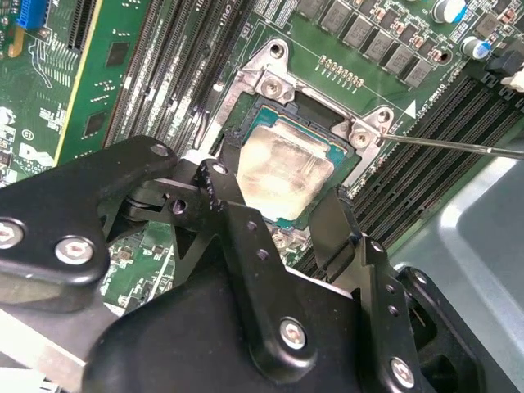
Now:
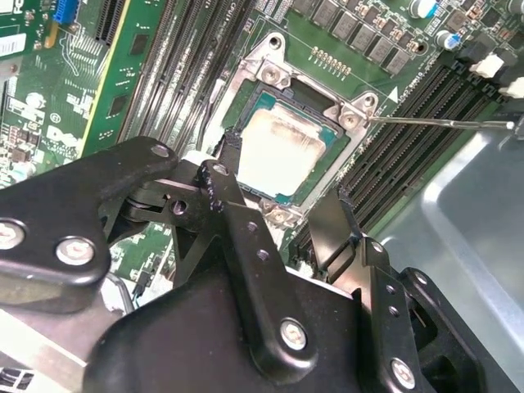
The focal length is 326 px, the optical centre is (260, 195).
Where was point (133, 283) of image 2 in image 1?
[122, 309]
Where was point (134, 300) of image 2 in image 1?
hidden
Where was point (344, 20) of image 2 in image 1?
[357, 25]
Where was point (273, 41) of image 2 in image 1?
[274, 49]
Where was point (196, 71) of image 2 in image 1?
[187, 83]
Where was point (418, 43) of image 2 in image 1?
[441, 52]
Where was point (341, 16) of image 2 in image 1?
[354, 21]
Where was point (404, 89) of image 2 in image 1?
[423, 103]
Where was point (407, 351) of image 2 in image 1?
on the gripper
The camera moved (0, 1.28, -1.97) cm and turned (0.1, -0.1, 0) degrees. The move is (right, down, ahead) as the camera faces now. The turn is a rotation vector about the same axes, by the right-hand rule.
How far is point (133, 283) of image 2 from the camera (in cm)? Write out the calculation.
Same point in image 1: (122, 309)
Lens distortion: small
With the camera's turn undone = (122, 309) rotated by (-0.1, 0.1, 0) degrees = (123, 310)
Disparity in y = 310 - 283 = 27 px
Pixels from centre = 310 - 195 = 115 px
Depth = (focal length * move down - pixels from centre * move ahead) / disparity = (326 * 1.28 - 115 * (-1.97)) / 27 = (417.28 - (-226.55)) / 27 = 643.83 / 27 = 23.8 cm
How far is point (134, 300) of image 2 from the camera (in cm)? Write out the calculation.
Same point in image 1: hidden, so can't triangulate
Depth ~ 21.8 cm
